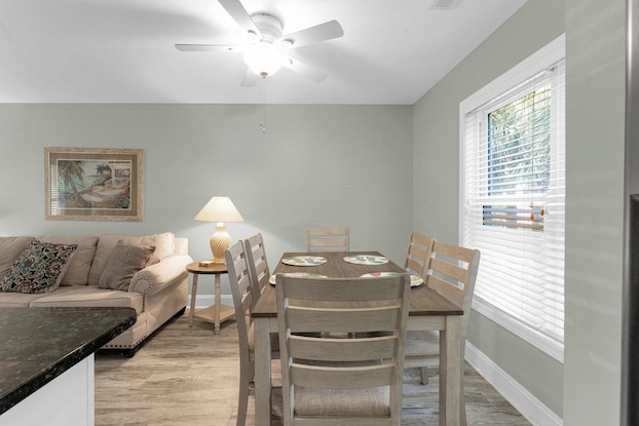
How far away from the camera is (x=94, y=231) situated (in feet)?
12.8

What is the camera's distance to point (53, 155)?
3.86m

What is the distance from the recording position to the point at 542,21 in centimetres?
185

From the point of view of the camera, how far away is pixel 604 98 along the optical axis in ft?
1.65

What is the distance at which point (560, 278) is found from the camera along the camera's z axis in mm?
1762

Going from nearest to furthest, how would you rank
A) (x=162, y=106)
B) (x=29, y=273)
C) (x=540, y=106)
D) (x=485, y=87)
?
(x=540, y=106) → (x=485, y=87) → (x=29, y=273) → (x=162, y=106)

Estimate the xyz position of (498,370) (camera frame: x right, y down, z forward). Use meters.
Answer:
(1.20, 1.05, 2.26)

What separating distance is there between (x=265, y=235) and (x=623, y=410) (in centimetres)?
366

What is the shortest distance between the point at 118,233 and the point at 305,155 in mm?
2357

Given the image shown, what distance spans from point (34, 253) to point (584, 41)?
13.2ft

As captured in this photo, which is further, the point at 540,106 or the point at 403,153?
the point at 403,153

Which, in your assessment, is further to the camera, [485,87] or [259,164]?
[259,164]

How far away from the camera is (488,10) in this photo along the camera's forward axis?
2085 millimetres

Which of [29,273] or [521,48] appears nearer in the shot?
[521,48]

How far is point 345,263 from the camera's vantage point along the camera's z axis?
245 cm

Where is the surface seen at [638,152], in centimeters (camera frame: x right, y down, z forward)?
(40, -8, 43)

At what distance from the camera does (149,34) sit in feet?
7.75

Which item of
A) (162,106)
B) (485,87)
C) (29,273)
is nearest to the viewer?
(485,87)

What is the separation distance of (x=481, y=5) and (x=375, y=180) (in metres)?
2.17

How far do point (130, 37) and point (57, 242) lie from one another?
2.29 metres

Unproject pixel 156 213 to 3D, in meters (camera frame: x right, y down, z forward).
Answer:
(-1.89, 0.00, 3.91)

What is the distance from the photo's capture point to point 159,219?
3.92m

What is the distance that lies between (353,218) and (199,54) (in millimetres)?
2304
